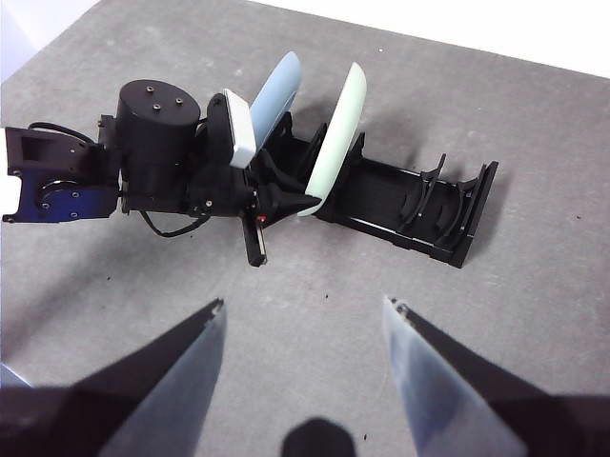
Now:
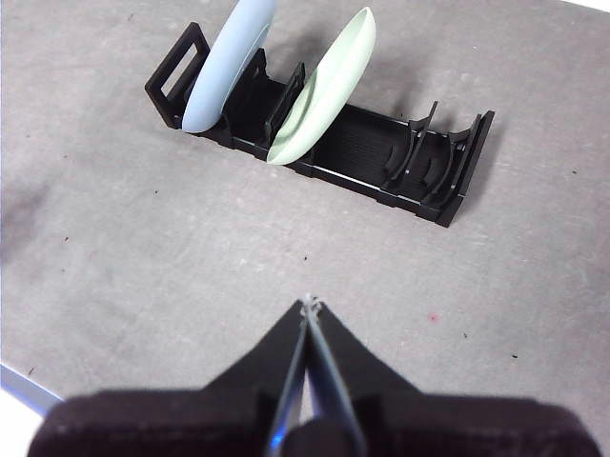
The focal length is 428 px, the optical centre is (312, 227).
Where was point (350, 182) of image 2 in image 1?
[367, 226]
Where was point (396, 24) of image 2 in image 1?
[407, 90]
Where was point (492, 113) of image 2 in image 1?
[496, 163]
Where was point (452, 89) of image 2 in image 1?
[459, 145]
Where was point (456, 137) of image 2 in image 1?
[464, 186]
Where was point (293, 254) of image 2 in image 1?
[315, 292]
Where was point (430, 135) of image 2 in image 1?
[440, 184]
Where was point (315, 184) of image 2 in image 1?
[335, 228]
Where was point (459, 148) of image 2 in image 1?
[468, 195]
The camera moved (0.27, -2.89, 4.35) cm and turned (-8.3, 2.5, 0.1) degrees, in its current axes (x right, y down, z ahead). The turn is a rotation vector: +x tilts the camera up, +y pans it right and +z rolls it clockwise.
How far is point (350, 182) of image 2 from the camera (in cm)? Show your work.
In image 1: (367, 226)
Lens distortion: small
Corrected for the turn = (367, 226) rotated by (8.3, -2.5, -0.1) degrees = (349, 164)
Disparity in y = 164 - 182 = -18 px
Pixels from centre = 164 - 227 = -63 px
Depth = (focal length × move down - pixels from centre × move ahead) / disparity = (428 × (-2.89) - (-63) × 4.35) / (-18) = (-1236.92 - (-274.05)) / (-18) = -962.87 / (-18) = 53.5 cm
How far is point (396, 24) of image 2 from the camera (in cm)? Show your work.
In image 1: (407, 90)
Lens distortion: small
Corrected for the turn = (407, 90) rotated by (8.3, -2.5, -0.1) degrees = (392, 19)
Disparity in y = 19 - 24 = -5 px, too small to triangulate
Depth ≈ 65.0 cm
